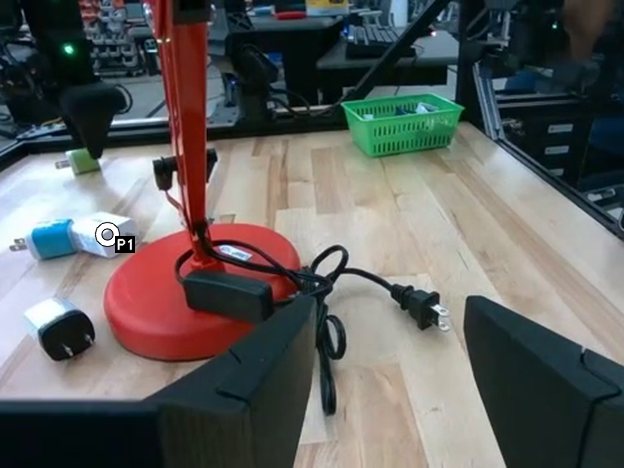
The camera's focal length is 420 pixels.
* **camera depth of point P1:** 37.8 cm
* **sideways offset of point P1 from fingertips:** Left 23.6 cm
